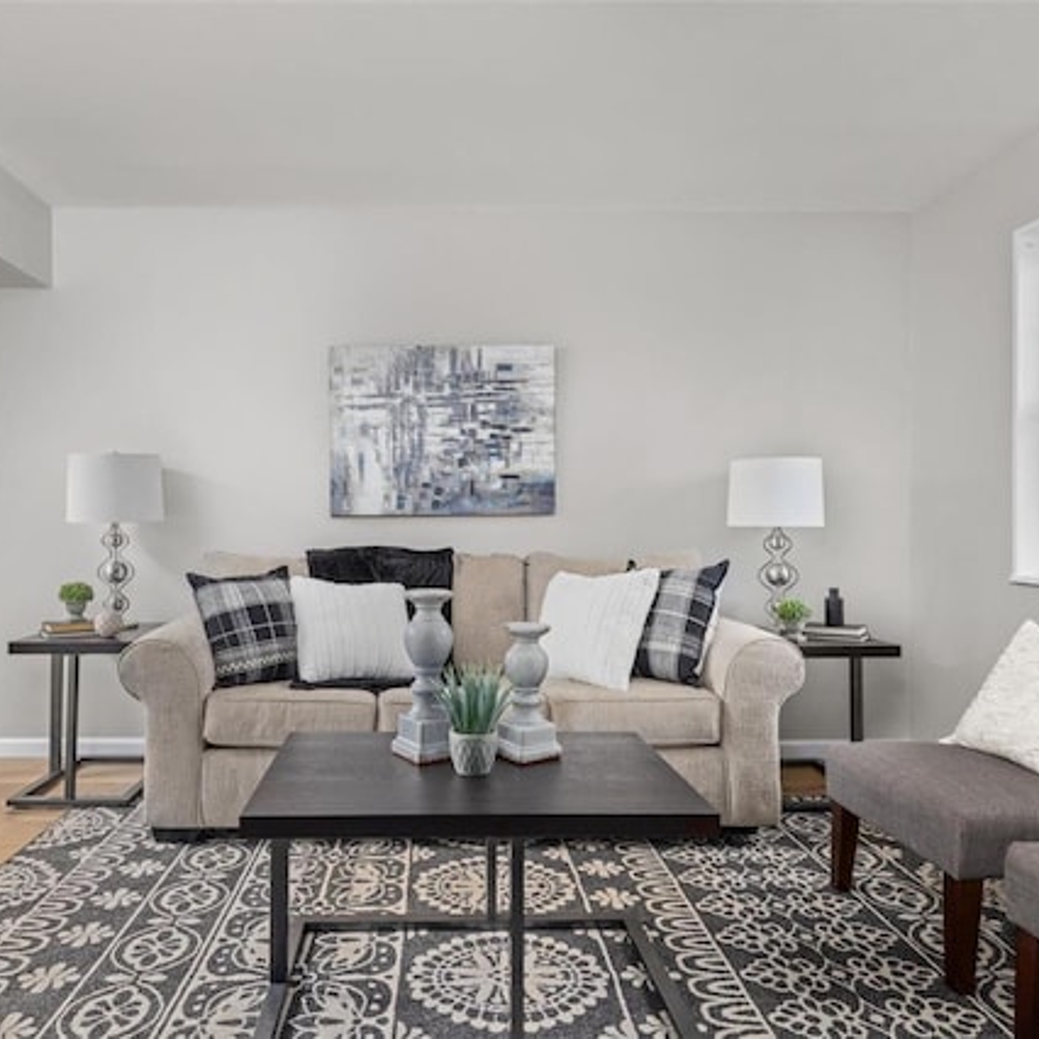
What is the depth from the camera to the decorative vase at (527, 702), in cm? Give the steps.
Opposite edges: (524, 622), (530, 764)
Actual size across the line of sight: about 34.2 cm
Size in the image = sqrt((530 - 524)^2 + (764 - 622)^2) = 142 px
Focal length: about 890 px
Distance = focal length * actual size / size in the image = 890 * 34.2 / 142 = 214.4 cm
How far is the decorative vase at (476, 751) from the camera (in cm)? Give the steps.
Opposite edges: (448, 752), (497, 752)
Actual size across the line of sight: about 11.1 cm
Size in the image = 497 - 448 = 49 px
Distance = focal length * actual size / size in the image = 890 * 11.1 / 49 = 201.6 cm
